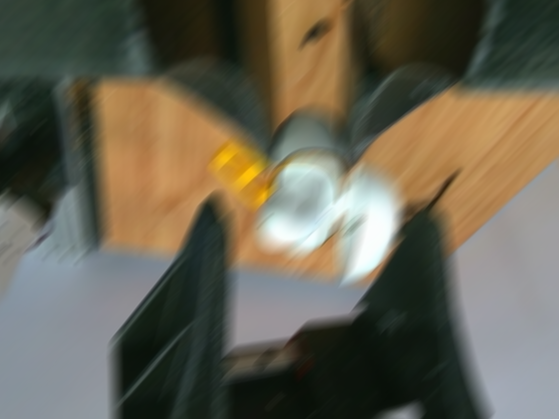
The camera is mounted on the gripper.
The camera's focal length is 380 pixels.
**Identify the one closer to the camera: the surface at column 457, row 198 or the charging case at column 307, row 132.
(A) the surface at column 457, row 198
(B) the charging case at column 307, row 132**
(B) the charging case at column 307, row 132

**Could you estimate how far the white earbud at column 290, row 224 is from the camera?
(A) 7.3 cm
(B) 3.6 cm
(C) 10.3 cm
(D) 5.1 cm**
(C) 10.3 cm

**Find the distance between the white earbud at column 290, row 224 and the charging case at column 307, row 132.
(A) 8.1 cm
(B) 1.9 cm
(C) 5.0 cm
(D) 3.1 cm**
(D) 3.1 cm

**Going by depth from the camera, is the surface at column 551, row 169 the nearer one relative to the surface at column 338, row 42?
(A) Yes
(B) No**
(B) No

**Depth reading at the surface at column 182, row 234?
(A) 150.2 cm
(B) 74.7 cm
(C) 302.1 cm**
(B) 74.7 cm

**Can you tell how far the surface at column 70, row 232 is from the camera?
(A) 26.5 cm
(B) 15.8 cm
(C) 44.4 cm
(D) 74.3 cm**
(D) 74.3 cm

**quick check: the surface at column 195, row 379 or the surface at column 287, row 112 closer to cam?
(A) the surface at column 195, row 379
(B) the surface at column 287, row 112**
(A) the surface at column 195, row 379

